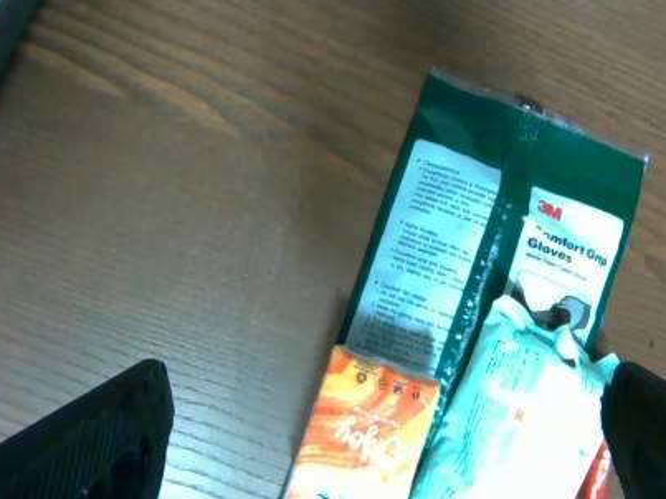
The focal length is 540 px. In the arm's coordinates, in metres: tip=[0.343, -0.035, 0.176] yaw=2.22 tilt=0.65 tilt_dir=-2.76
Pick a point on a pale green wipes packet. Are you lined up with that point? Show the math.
Pale green wipes packet: pixel (521, 432)
Where the gripper would land if lowered vertically: (311, 327)
Error right in the image: about 0.095 m
Error up in the image: about -0.044 m
Image right, in the arm's axes = (cos(yaw), sin(yaw)) = (cos(2.22), sin(2.22)) = (-0.605, 0.797)
Image up, in the arm's axes = (-sin(yaw), cos(yaw)) = (-0.797, -0.605)
Move = error right * image right + error up * image up = 0.095 * (-0.605, 0.797) + (-0.044) * (-0.797, -0.605) = (-0.022, 0.102) m
Goal = tip + move = (0.343, -0.035) + (-0.022, 0.102) = (0.321, 0.067) m
Distance to move = sqrt((-0.022)^2 + 0.102^2) = 0.104 m
Lined up (within 0.02 m)? 0.104 >= 0.02, so no
